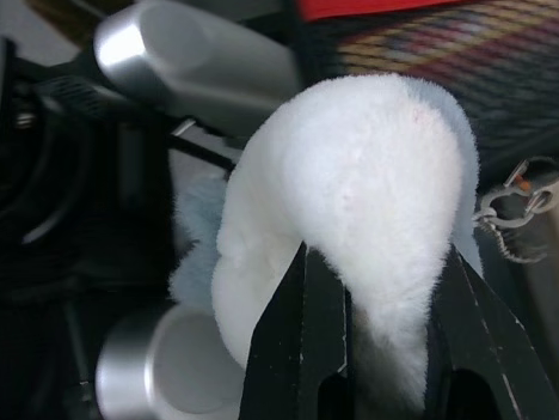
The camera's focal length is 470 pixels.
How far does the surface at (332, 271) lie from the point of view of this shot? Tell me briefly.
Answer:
About 70 millimetres from the camera.
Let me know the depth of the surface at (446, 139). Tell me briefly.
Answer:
I'd say 73 millimetres.
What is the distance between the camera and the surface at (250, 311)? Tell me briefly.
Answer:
I'd say 94 millimetres.
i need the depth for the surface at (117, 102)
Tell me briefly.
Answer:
Close to 324 millimetres.
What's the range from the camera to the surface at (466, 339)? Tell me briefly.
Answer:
About 62 millimetres.
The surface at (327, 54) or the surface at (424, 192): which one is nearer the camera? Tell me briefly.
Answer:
The surface at (424, 192).
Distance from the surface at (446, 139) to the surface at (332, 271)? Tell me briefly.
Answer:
Around 27 millimetres, point to point.
